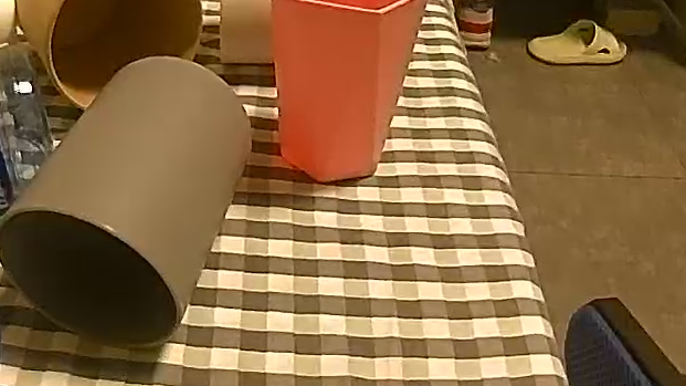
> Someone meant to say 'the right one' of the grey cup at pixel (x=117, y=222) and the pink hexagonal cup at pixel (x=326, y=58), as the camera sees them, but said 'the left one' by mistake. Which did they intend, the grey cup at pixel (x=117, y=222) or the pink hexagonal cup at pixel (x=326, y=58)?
the pink hexagonal cup
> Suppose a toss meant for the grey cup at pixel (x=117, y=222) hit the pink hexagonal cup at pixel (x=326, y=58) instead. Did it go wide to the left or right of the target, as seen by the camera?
right
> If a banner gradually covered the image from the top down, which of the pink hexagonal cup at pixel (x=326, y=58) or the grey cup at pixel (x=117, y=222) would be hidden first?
the pink hexagonal cup
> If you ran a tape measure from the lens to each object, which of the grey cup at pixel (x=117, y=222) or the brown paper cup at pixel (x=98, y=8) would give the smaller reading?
the grey cup
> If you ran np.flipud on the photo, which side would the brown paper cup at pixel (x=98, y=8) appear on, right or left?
left
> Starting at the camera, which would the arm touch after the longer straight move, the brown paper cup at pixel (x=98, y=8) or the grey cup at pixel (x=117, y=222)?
the brown paper cup
